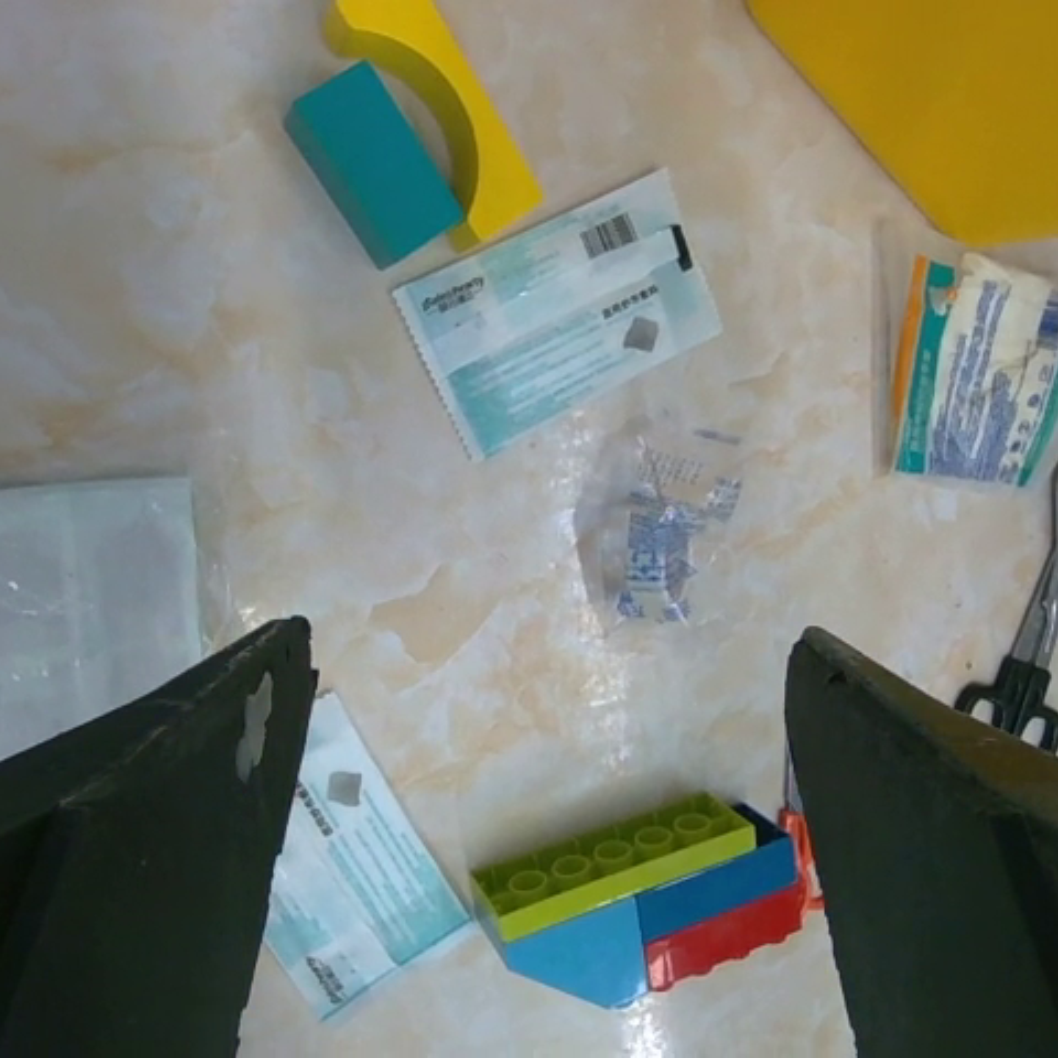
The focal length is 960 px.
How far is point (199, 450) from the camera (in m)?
0.281
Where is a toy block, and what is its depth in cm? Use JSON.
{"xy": [351, 133], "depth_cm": 26.1}
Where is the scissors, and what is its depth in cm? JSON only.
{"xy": [1015, 693], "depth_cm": 40.9}
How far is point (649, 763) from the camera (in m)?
0.351
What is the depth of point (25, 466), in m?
0.264
